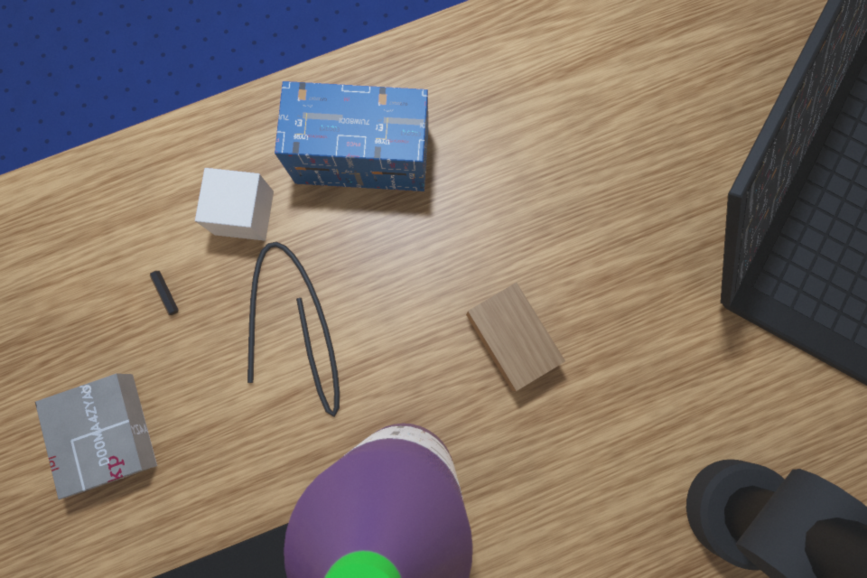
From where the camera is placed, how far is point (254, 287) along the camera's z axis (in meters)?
0.529

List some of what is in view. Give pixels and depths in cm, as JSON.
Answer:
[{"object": "cube", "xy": [235, 204], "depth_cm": 49.8}]

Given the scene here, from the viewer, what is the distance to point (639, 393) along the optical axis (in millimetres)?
519

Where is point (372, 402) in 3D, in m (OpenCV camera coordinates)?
(-0.053, 0.098, 0.517)

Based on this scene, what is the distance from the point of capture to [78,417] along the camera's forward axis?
487mm

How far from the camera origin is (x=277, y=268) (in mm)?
537

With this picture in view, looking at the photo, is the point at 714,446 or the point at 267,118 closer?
the point at 714,446

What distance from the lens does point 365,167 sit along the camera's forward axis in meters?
0.496

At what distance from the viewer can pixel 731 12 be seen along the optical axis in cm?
57.8

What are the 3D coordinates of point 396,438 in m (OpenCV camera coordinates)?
(-0.023, 0.090, 0.362)

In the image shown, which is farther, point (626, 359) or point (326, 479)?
point (626, 359)

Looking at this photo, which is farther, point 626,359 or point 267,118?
point 267,118

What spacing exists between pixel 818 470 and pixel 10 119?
1849mm

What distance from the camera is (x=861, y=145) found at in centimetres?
54.2

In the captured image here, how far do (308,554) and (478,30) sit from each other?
496 millimetres

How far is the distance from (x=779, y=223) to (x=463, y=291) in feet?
0.943

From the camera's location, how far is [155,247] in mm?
540

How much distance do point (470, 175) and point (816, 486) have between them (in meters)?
0.357
